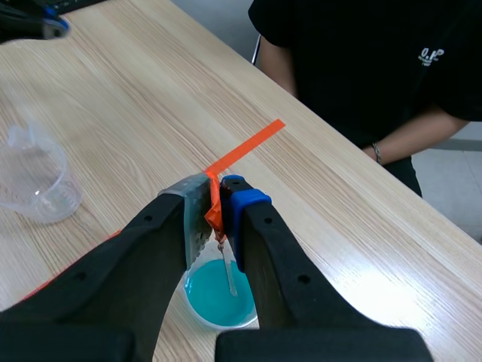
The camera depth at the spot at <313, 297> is 6 centimetres.
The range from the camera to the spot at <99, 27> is 61 centimetres.
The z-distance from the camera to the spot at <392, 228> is 44 centimetres.
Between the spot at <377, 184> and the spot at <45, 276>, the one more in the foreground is the spot at <45, 276>.
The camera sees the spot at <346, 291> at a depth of 39 centimetres.
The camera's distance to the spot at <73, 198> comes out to 39 centimetres.
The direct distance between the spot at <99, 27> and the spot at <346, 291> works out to 68 centimetres.
